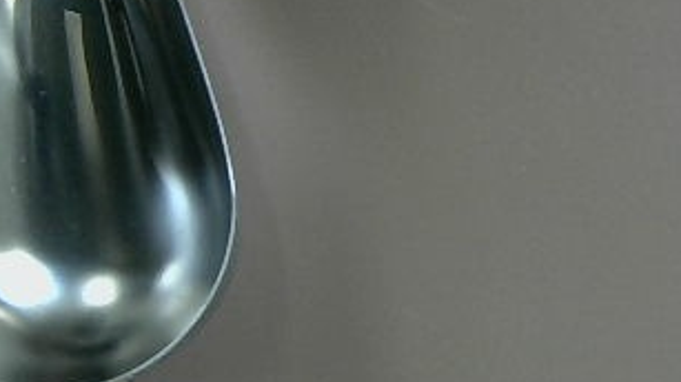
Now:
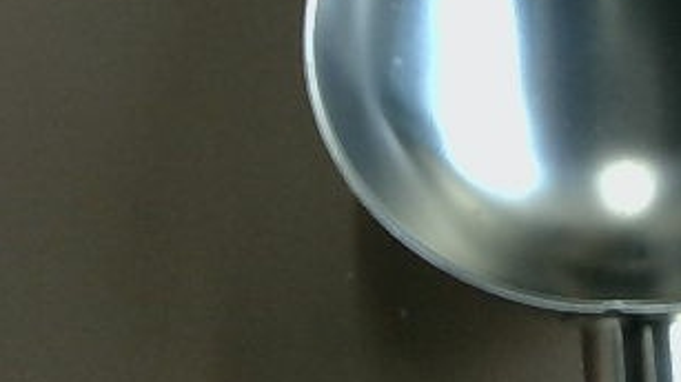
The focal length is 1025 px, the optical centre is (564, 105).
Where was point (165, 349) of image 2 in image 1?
out of view
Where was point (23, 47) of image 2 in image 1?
out of view
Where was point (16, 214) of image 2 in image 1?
out of view
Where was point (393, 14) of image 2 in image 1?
out of view
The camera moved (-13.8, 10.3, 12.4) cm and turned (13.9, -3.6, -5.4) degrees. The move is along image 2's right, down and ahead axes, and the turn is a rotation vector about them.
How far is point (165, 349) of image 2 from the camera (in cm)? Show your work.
Same point in image 1: out of view, so can't triangulate
Depth ≈ 18.9 cm
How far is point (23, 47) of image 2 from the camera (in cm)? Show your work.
Same point in image 1: out of view, so can't triangulate
Depth ≈ 20.1 cm
